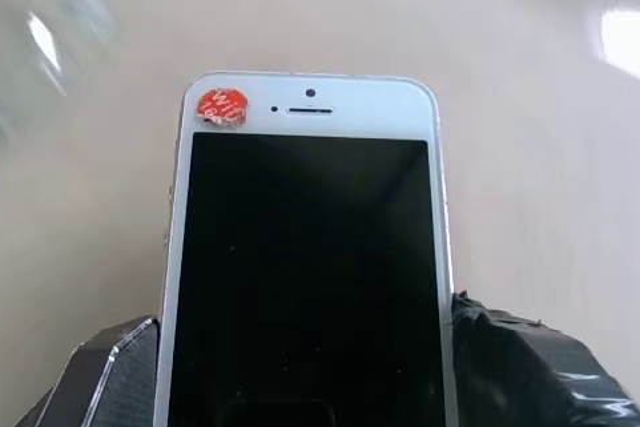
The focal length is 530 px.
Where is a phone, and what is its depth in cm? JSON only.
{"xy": [304, 327], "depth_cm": 9.8}
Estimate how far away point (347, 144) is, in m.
0.11
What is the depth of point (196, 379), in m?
0.10
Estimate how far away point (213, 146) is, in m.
0.11
